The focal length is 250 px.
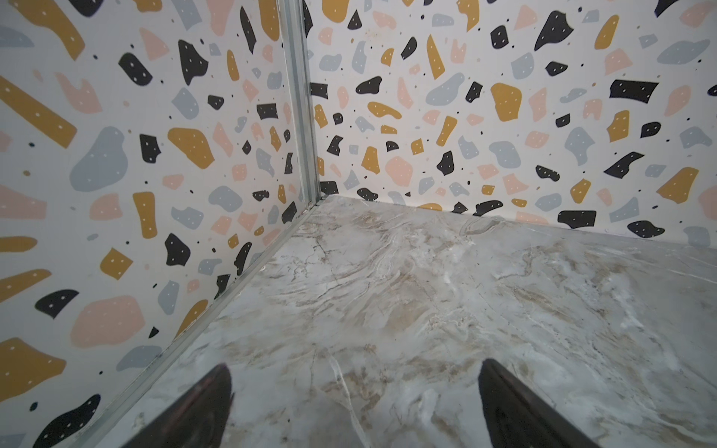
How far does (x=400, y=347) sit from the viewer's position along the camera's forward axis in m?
0.257

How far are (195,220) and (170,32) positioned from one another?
0.199m

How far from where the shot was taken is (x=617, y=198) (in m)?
0.420

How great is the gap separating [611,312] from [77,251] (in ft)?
1.807

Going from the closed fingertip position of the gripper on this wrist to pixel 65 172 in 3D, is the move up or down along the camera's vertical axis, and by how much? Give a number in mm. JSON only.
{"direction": "up", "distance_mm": 95}

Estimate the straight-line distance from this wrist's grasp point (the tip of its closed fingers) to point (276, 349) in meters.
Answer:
0.193

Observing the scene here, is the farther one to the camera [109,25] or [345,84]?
[345,84]

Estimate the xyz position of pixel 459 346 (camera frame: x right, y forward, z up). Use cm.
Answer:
(10.8, 25.6, -11.3)

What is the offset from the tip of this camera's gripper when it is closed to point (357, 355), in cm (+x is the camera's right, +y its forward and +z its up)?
(0.3, 15.6, -6.9)

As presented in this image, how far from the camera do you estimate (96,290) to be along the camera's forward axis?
0.244 metres

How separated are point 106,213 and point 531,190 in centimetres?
60.7

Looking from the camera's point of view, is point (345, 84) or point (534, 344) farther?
point (345, 84)

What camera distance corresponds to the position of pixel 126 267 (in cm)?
26.5

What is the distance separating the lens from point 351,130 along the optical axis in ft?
1.675

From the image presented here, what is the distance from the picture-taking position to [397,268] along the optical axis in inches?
13.86

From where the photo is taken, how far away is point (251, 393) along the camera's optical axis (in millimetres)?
224

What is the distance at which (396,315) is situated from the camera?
11.36 inches

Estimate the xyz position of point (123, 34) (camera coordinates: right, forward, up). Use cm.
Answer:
(-21.6, 23.4, 17.0)

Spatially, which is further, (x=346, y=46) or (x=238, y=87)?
(x=346, y=46)

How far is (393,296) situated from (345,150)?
0.329m

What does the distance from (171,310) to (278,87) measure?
0.363 m

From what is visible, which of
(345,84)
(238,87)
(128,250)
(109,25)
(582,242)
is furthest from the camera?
(345,84)

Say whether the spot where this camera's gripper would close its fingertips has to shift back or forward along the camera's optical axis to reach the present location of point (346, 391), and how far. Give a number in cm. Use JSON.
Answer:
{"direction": "forward", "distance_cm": 12.9}

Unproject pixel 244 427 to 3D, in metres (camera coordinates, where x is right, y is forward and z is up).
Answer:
(-0.090, 0.204, -0.152)

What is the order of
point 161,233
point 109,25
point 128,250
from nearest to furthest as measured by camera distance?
point 109,25, point 128,250, point 161,233

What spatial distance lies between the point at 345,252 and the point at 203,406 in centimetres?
30.9

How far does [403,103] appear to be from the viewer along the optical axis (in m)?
0.460
